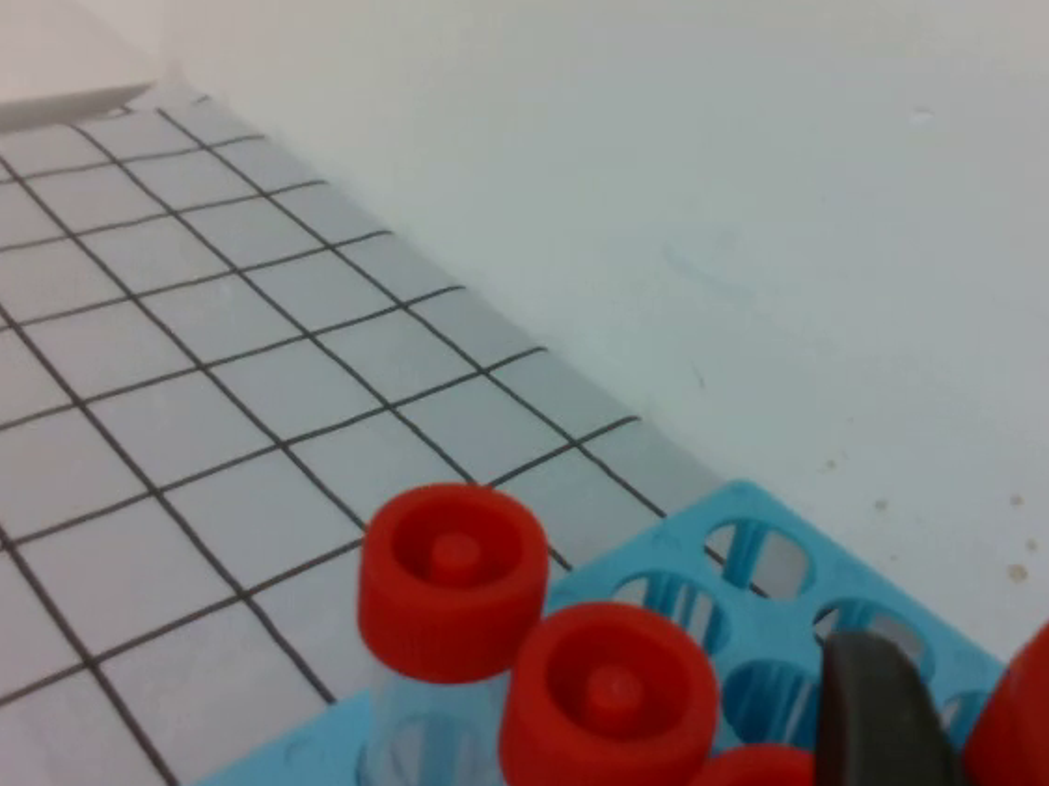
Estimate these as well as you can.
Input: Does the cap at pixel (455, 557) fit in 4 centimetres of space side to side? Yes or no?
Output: Yes
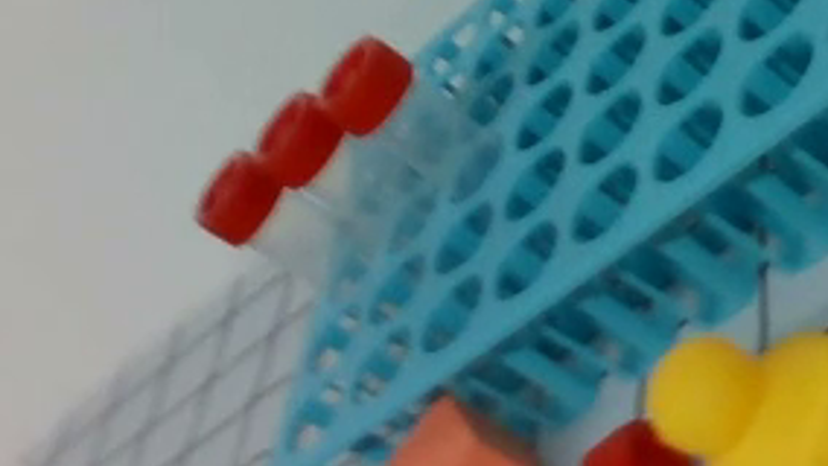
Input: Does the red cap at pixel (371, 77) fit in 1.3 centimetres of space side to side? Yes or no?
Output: No
